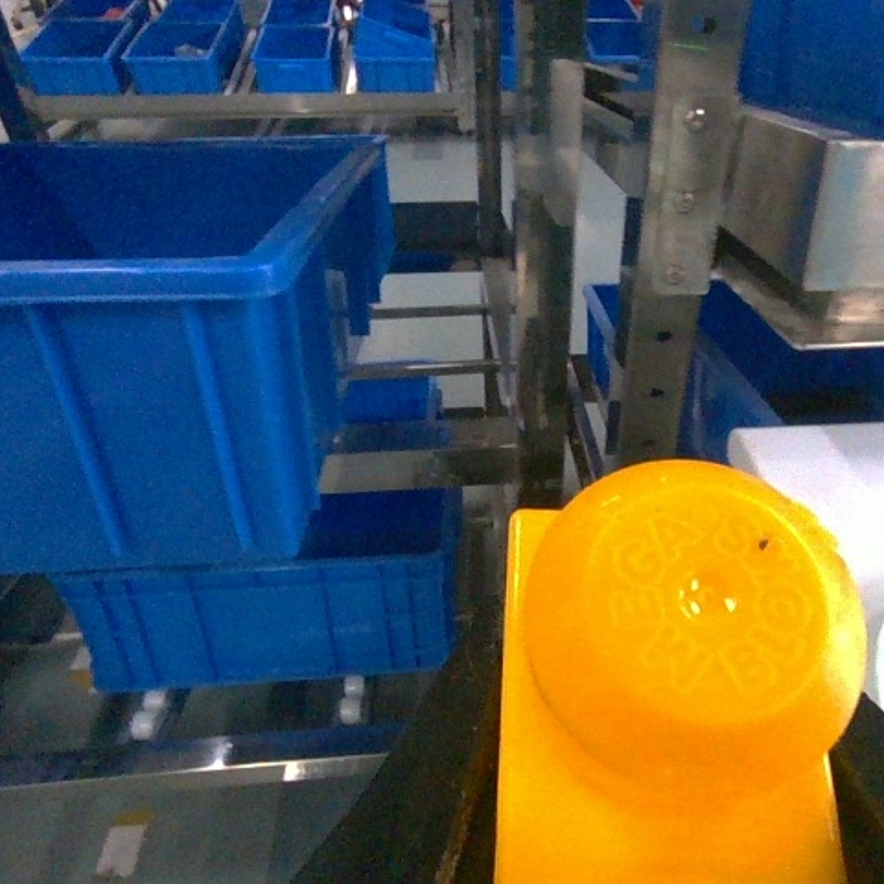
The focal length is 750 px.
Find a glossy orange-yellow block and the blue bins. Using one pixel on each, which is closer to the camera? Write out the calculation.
Glossy orange-yellow block: at (686, 636), depth ≈ 6.3 cm
Blue bins: at (135, 352), depth ≈ 33.1 cm
Depths: 6.3 < 33.1
Closer: glossy orange-yellow block
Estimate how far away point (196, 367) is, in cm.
33.9
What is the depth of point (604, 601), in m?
0.064
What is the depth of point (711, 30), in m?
0.415
